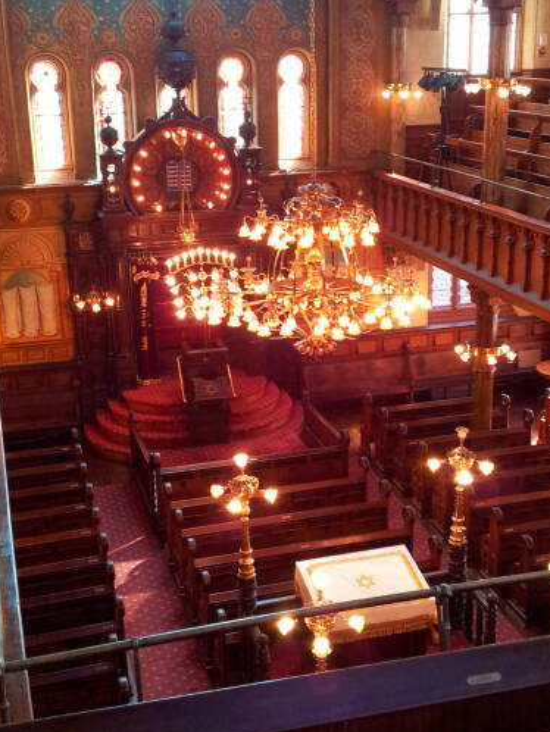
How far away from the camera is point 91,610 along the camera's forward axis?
38.4 ft

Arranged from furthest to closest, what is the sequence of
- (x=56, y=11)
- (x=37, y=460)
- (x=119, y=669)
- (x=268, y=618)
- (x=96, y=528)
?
1. (x=56, y=11)
2. (x=37, y=460)
3. (x=96, y=528)
4. (x=119, y=669)
5. (x=268, y=618)

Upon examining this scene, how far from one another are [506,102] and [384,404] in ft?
23.1

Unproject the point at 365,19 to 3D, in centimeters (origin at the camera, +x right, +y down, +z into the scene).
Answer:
(195, -747, 2070)

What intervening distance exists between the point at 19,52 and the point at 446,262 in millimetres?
9452

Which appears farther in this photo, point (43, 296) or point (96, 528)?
point (43, 296)

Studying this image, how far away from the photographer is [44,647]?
35.5 feet

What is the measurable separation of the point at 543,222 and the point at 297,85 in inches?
339

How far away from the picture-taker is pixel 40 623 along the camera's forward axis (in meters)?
11.6

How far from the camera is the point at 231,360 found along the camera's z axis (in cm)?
2154

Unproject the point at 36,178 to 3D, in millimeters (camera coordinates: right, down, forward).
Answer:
(-4919, -3865, 20019)

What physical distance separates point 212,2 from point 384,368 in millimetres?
8791

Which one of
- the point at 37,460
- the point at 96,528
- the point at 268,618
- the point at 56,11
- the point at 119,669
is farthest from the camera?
the point at 56,11

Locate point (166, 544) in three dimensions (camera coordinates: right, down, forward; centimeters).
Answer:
(-168, 278, 1534)

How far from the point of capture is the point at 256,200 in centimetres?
2033

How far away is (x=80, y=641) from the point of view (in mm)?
11236

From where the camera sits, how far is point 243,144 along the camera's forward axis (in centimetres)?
2113

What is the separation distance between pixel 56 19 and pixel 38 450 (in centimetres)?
901

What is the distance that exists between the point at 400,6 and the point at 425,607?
13.5 m

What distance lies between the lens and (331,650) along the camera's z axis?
10.9 m

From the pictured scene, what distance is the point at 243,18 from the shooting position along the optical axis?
20322 mm

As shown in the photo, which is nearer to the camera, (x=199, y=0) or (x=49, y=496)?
(x=49, y=496)

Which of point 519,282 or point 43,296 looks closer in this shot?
point 519,282
